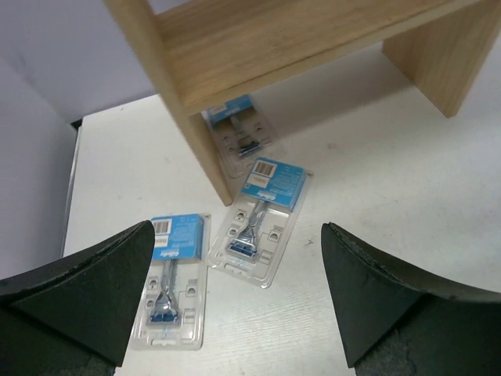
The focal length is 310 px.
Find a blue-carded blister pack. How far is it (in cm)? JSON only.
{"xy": [249, 246], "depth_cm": 44.4}
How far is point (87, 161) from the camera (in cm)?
61.1
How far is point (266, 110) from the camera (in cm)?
57.9
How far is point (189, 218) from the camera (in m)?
0.47
